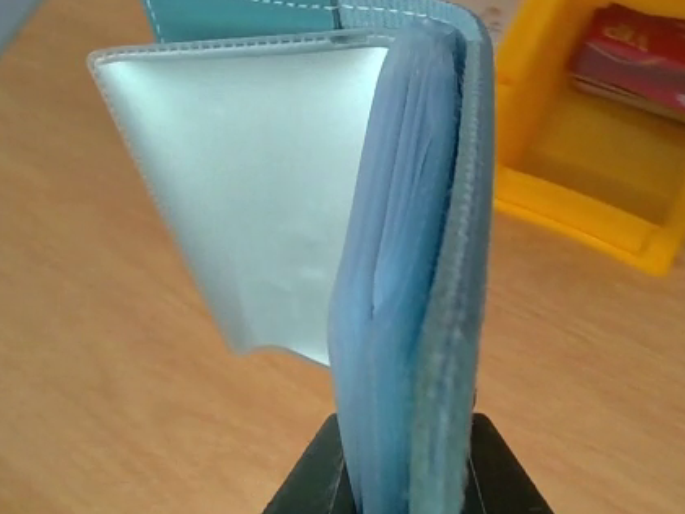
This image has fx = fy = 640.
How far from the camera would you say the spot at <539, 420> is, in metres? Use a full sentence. The distance from the camera to the spot at <539, 420> is 0.358 metres.
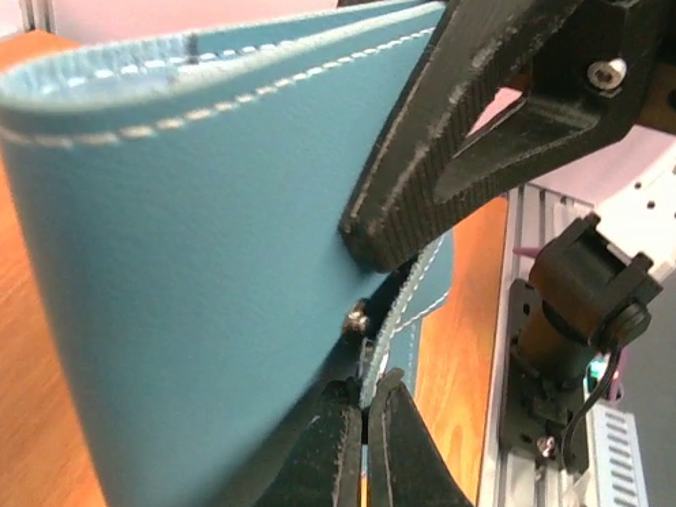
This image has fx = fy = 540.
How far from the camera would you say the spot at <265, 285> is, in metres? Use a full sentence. The distance from the camera to the spot at <265, 285> is 0.068 metres.
